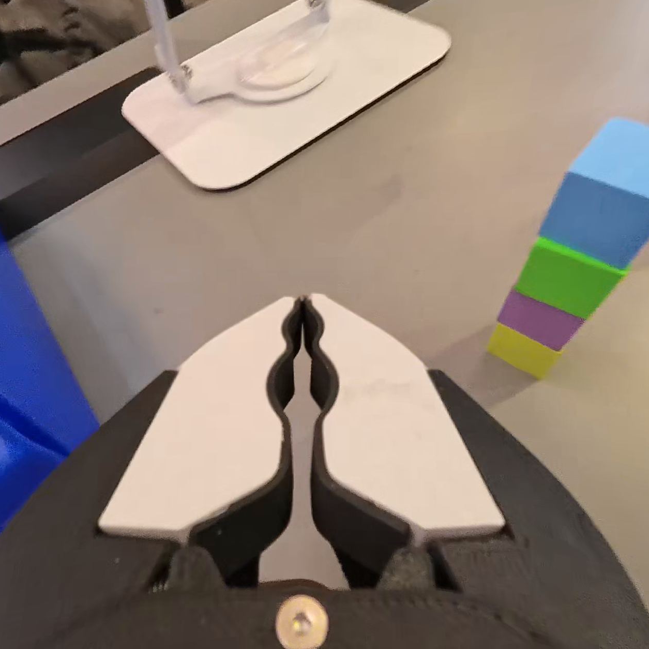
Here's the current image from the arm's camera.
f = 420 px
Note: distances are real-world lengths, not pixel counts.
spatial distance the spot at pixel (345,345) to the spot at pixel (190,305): 14.9 centimetres.
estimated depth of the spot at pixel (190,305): 22.8 centimetres.
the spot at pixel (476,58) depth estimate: 31.3 centimetres.
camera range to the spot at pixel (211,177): 27.5 centimetres.
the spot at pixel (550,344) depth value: 16.4 centimetres.
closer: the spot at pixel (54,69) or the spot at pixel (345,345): The spot at pixel (345,345).
